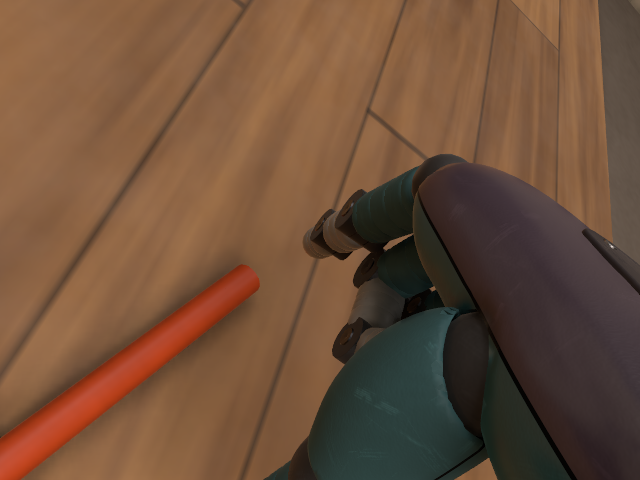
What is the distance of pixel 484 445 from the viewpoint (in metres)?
0.096

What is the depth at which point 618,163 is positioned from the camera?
9.527 feet

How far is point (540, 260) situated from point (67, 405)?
181mm

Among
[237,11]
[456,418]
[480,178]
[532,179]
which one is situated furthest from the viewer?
[532,179]

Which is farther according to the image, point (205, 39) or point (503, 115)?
point (503, 115)

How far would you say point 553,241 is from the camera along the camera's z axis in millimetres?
100

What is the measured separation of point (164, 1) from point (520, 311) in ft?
1.018

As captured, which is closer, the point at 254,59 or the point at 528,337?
the point at 528,337

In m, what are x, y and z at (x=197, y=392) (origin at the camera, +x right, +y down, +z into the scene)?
(-0.056, 0.069, 0.254)

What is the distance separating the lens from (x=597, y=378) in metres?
0.076

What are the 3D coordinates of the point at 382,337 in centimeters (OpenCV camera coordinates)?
(1.2, 1.9, 10.7)

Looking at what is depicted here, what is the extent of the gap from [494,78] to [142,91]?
0.376m

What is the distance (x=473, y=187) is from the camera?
0.121 metres

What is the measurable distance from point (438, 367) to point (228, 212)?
220 millimetres

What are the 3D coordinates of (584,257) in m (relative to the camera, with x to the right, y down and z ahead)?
(0.046, 0.003, 0.097)

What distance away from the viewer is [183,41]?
32.7 cm

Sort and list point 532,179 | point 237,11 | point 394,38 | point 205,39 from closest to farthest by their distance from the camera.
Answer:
point 205,39, point 237,11, point 394,38, point 532,179

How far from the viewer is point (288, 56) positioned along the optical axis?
37.8cm

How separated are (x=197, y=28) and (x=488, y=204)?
27.7 centimetres

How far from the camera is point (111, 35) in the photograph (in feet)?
0.980

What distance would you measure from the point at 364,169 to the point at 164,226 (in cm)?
15.6

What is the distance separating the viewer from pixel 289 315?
11.79 inches
